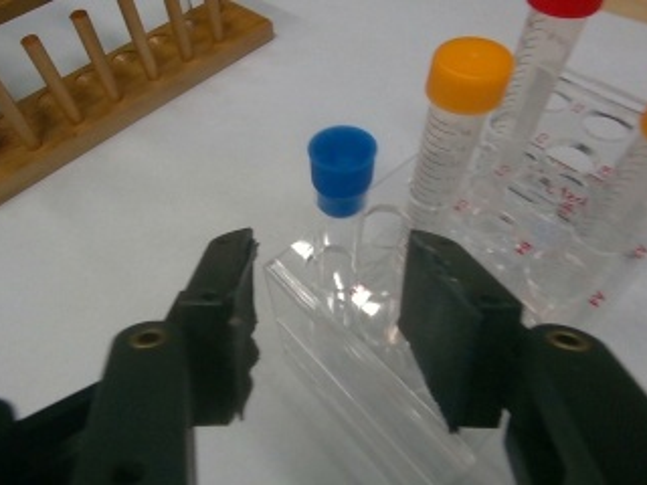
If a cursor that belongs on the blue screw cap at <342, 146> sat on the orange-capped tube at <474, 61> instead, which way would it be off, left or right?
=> right
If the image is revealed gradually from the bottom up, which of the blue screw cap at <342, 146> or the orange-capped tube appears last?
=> the orange-capped tube
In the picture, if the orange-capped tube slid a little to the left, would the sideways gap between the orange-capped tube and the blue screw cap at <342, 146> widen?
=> no
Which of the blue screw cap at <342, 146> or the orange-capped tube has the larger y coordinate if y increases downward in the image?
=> the blue screw cap
